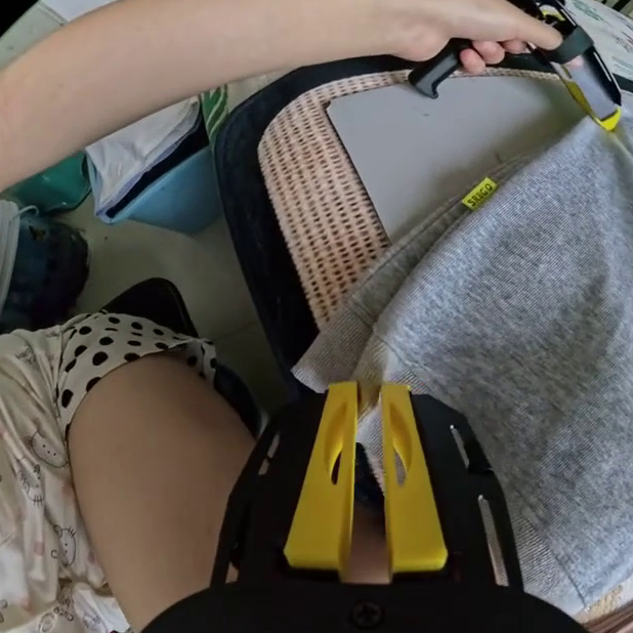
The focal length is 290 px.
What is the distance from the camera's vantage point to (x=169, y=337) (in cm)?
62.6

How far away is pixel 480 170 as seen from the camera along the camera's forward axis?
326 millimetres

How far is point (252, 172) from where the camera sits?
415 millimetres

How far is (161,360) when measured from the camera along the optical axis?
0.505 m
